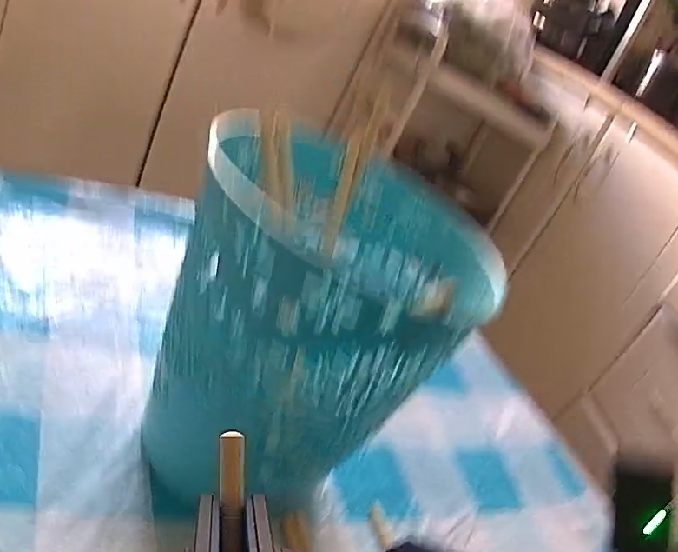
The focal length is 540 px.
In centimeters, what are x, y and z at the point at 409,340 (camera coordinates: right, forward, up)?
(2.3, 17.0, -2.0)

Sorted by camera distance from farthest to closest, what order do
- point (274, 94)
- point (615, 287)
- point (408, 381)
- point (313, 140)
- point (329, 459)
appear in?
point (274, 94) → point (615, 287) → point (313, 140) → point (329, 459) → point (408, 381)

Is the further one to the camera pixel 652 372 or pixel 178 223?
pixel 652 372

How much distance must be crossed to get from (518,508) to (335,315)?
0.912 feet

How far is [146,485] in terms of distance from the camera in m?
0.228

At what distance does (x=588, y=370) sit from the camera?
93.4 cm

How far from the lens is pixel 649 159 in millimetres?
886

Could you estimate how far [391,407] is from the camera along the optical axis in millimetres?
203

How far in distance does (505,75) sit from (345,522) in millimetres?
931

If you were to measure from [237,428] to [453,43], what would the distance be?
914 millimetres

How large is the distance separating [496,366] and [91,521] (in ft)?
1.291

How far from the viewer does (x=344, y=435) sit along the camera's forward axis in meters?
0.203

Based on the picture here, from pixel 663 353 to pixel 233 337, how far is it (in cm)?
86.9

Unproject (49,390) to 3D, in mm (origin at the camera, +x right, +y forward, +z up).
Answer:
(-147, 240, -56)

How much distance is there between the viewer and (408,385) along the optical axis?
0.193 meters

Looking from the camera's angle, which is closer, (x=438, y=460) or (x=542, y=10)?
(x=438, y=460)

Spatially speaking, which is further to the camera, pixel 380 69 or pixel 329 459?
pixel 380 69

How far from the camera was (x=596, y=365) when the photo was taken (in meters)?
0.919

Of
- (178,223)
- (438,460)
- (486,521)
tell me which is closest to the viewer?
(486,521)

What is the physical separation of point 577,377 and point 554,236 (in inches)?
11.62

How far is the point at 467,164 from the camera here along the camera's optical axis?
130.5cm

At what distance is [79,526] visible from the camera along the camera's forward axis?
19.2 cm

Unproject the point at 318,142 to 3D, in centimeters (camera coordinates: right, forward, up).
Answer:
(-0.8, 25.6, 6.5)
